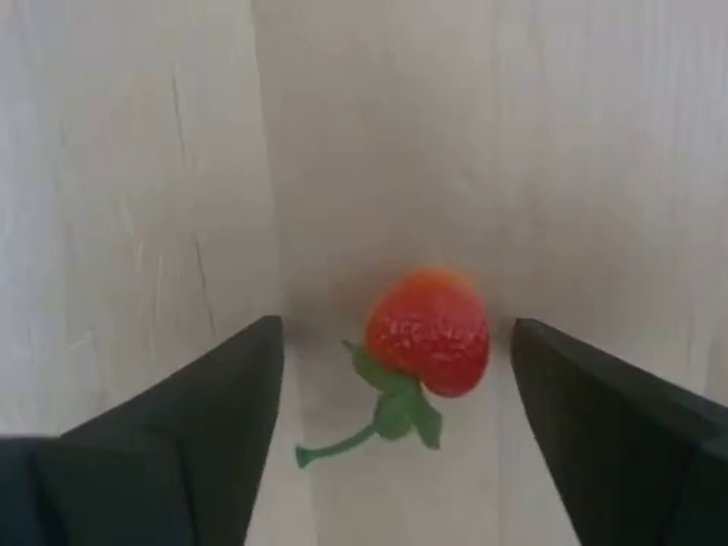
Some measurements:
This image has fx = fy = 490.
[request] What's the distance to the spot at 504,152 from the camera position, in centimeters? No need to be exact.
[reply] About 10 centimetres
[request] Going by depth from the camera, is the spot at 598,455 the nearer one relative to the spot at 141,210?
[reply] Yes
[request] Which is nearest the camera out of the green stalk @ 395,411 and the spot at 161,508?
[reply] The spot at 161,508
